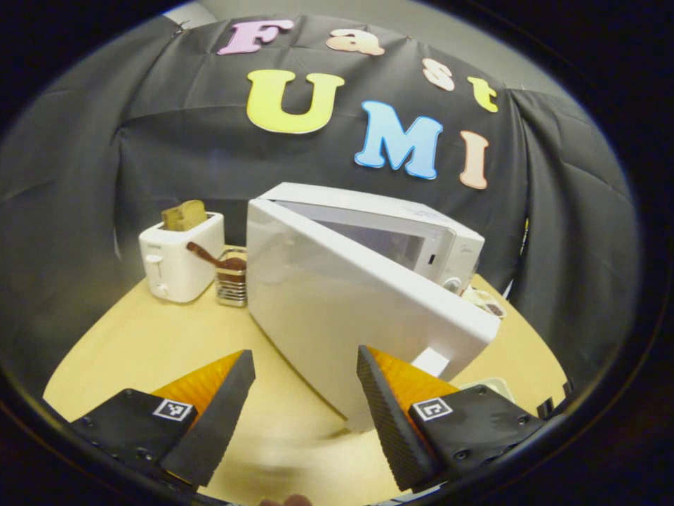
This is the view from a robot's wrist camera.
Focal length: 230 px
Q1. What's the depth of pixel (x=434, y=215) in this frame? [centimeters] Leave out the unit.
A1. 48.3

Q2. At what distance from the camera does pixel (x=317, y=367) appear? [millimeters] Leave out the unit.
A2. 258

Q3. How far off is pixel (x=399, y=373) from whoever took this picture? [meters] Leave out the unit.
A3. 0.108

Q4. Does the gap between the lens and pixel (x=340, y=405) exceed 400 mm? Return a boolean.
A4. False

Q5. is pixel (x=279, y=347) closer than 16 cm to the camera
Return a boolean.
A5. False

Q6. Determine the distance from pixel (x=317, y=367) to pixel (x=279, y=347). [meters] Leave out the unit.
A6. 0.112

